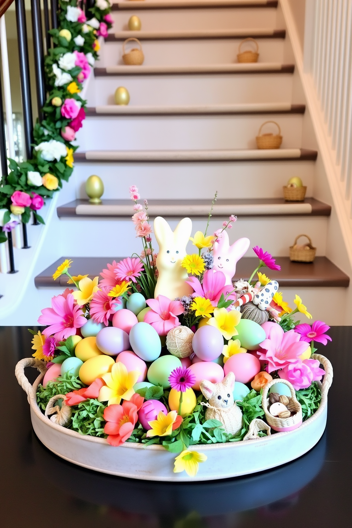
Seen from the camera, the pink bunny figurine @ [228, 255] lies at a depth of 48.7 in.
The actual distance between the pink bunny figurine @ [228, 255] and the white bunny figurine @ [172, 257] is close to 3.7 in.
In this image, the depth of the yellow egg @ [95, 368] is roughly 43.5 in.
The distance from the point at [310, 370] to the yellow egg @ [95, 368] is 12.7 in.
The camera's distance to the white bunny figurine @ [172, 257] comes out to 47.8 in.
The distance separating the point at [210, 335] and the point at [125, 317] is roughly 6.2 in.
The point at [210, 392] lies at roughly 40.7 in from the camera.
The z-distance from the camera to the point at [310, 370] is 44.7 in.
